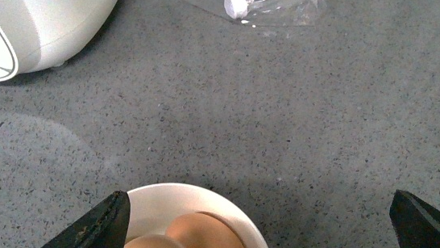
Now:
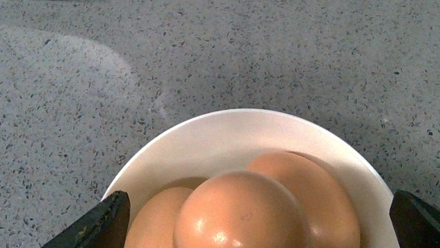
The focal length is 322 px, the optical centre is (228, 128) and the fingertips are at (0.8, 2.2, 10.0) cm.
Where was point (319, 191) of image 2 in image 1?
[219, 244]
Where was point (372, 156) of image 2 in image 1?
[270, 208]
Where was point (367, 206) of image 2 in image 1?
out of view
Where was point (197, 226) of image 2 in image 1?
out of view
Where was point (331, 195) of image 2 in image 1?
[229, 246]
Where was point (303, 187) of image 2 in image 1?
[207, 241]
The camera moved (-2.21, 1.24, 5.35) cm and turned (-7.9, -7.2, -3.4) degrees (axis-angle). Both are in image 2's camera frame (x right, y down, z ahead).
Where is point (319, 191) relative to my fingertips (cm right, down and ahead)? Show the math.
In image 1: (219, 244)
Lens distortion: small
With the camera's turn undone = (219, 244) rotated by (7.9, 7.2, 3.4) degrees = (254, 197)
Disparity in x = 254 - 319 = -65 px
Pixels from centre = 254 - 228 = 26 px
Depth = (focal length * move right - pixels from centre * move ahead) / disparity = (322 * (-2.21) - 26 * 5.35) / (-65) = (-711.62 - 139.1) / (-65) = -850.72 / (-65) = 13.1 cm
Right of the camera = (x - centre x) * depth / focal length = (319 - 228) * 13.1 / 322 = 3.7 cm
Down from the camera = (y - centre y) * depth / focal length = (191 - 128) * 13.1 / 322 = 2.6 cm
Offset = (right, down, depth) - fingertips = (3.7, 2.6, 13.1) - (0.8, 2.2, 10.0) = (2.9, 0.4, 3.1) cm
If I closed now, would that point be between the fingertips? no
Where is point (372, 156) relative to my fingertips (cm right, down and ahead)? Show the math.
In image 1: (270, 208)
Lens distortion: small
With the camera's turn undone = (270, 208) rotated by (7.9, 7.2, 3.4) degrees = (307, 167)
Disparity in x = 307 - 372 = -65 px
Pixels from centre = 307 - 228 = 79 px
Depth = (focal length * move right - pixels from centre * move ahead) / disparity = (322 * (-2.21) - 79 * 5.35) / (-65) = (-711.62 - 422.65) / (-65) = -1134.27 / (-65) = 17.5 cm
Right of the camera = (x - centre x) * depth / focal length = (372 - 228) * 17.5 / 322 = 7.8 cm
Down from the camera = (y - centre y) * depth / focal length = (156 - 128) * 17.5 / 322 = 1.5 cm
Offset = (right, down, depth) - fingertips = (7.8, 1.5, 17.5) - (0.8, 2.2, 10.0) = (7.0, -0.7, 7.5) cm
If I closed now, would that point be between the fingertips? no
